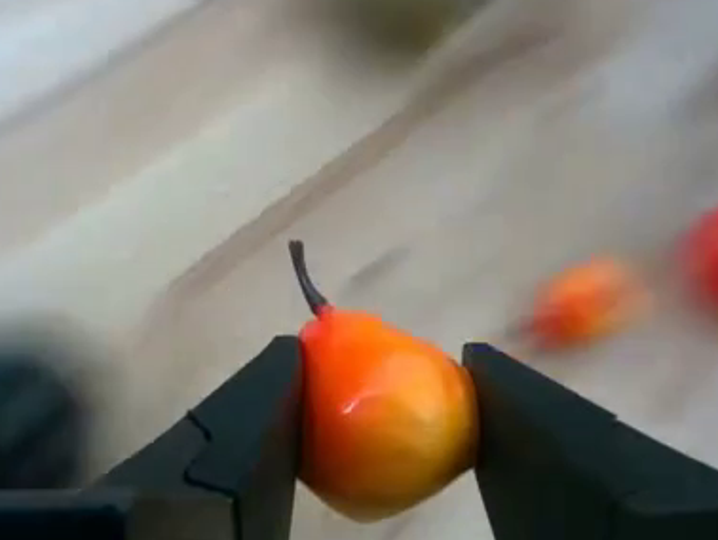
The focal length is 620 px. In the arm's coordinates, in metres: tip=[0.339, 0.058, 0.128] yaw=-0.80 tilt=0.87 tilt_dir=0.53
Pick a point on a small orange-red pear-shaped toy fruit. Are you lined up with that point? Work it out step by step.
Small orange-red pear-shaped toy fruit: at (390, 398)
Going straight down, the gripper lands at: (383, 365)
Error right in the picture ≈ -0.005 m
Error up in the picture ≈ -0.011 m
Picture right, in the arm's axes = (cos(yaw), sin(yaw)) = (cos(-0.80), sin(-0.80)) = (0.697, -0.717)
Picture up, in the arm's axes = (-sin(yaw), cos(yaw)) = (0.717, 0.697)
Move = error right × picture right + error up × picture up = -0.005 × (0.697, -0.717) + (-0.011) × (0.717, 0.697) = (-0.011, -0.004) m
Target = tip + move = (0.339, 0.058) + (-0.011, -0.004) = (0.328, 0.054) m
Length of the move = √((-0.011)² + (-0.004)²) = 0.012 m
Lined up (within 0.02 m)? 0.012 < 0.02, so yes
